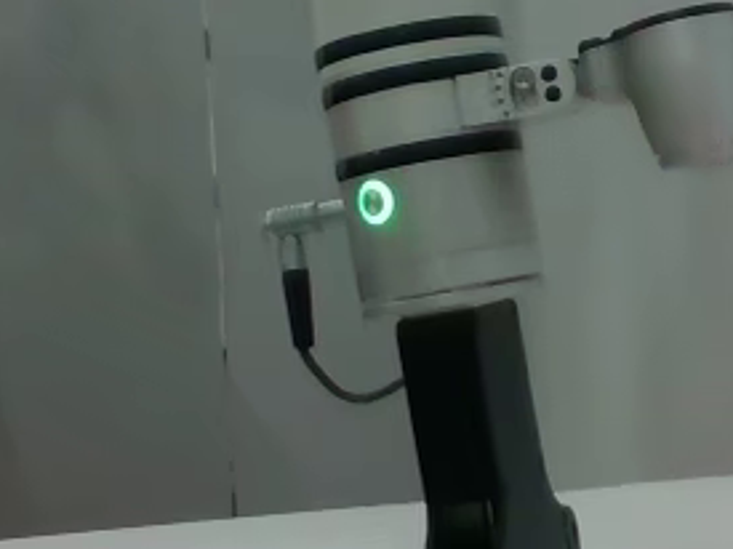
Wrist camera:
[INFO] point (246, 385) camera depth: 1.98 m
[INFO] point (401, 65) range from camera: 0.45 m
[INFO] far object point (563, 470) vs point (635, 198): Point (563, 470)
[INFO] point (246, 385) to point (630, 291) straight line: 0.61 m
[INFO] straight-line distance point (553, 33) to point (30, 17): 0.62 m
